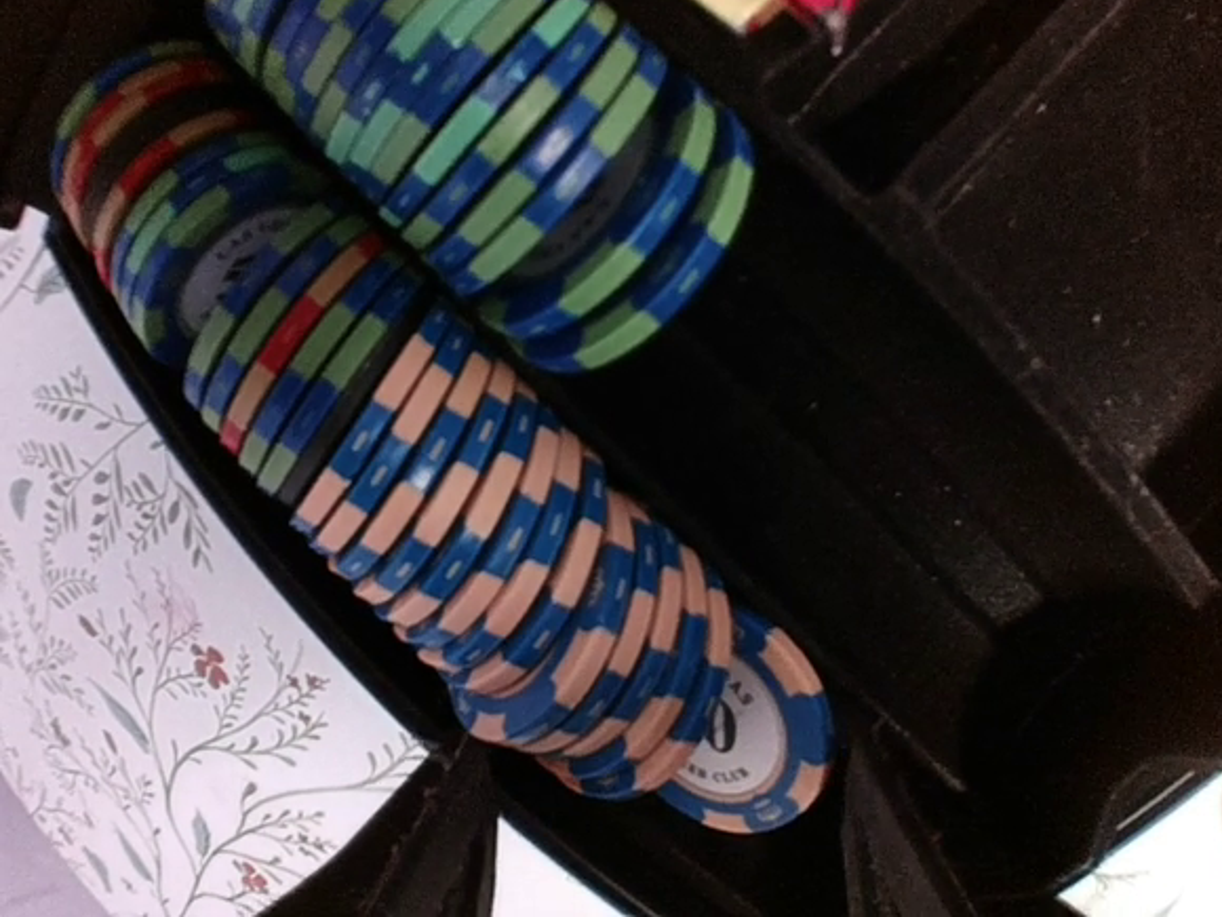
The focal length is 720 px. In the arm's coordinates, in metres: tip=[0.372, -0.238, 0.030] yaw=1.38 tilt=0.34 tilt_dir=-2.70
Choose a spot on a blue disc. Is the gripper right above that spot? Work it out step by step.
Blue disc: at (751, 781)
Where the gripper would land: (670, 765)
Gap right in the picture ~ 0.011 m
Gap up in the picture ~ -0.001 m
Picture right, in the arm's axes = (cos(yaw), sin(yaw)) = (cos(1.38), sin(1.38)) = (0.190, 0.982)
Picture up, in the arm's axes = (-sin(yaw), cos(yaw)) = (-0.982, 0.190)
Move = gap right * picture right + gap up * picture up = 0.011 * (0.190, 0.982) + (-0.001) * (-0.982, 0.190) = (0.003, 0.011) m
New position = tip + move = (0.372, -0.238) + (0.003, 0.011) = (0.375, -0.227) m
Length of the move = sqrt(0.003**2 + 0.011**2) = 0.011 m
Lined up (within 0.02 m)? 0.011 < 0.02, so yes
